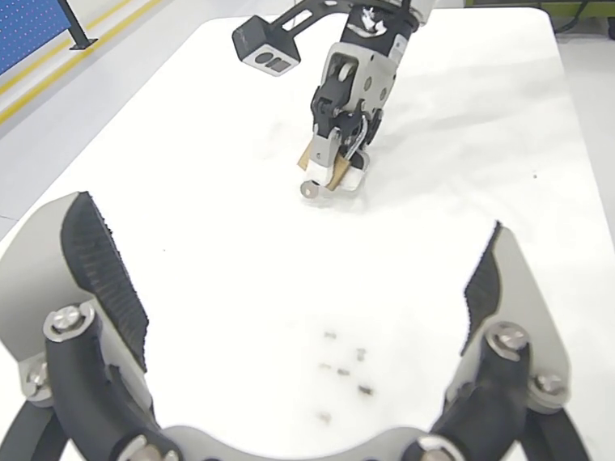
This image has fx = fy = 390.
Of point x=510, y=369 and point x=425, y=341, point x=425, y=341 is lower.
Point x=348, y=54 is 13.0 centimeters above the work surface.
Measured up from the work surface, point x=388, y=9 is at 15.2 centimeters.
